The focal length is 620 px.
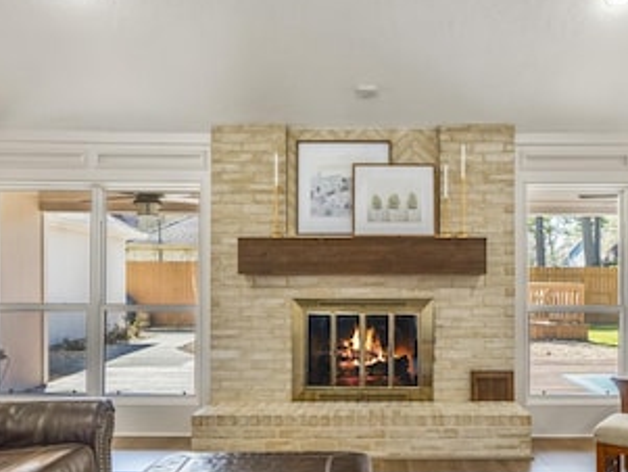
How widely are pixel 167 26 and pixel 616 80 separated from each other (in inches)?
123

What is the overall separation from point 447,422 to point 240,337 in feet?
5.66

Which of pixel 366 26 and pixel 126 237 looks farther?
pixel 126 237

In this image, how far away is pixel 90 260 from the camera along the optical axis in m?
5.31

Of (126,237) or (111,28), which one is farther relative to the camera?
(126,237)

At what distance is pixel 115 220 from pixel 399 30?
2760mm

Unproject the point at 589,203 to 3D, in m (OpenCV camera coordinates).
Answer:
(2.27, -0.26, 4.91)

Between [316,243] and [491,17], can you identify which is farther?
[316,243]

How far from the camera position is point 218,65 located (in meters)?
4.57

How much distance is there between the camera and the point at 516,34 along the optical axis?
163 inches

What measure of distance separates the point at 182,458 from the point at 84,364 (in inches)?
113

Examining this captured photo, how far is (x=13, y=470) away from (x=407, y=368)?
9.69 ft

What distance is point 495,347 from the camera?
4687 mm

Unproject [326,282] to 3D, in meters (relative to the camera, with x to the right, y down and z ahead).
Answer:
(0.12, 0.38, 4.90)

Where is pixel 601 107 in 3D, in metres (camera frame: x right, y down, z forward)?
(2.21, -0.98, 4.61)

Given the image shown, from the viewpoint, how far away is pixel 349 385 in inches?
191

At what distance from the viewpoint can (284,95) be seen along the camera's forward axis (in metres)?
4.76

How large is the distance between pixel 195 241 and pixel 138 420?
1.50m

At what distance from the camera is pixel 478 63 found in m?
4.36

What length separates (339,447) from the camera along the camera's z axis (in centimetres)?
438

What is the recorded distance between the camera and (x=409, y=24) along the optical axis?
417 cm
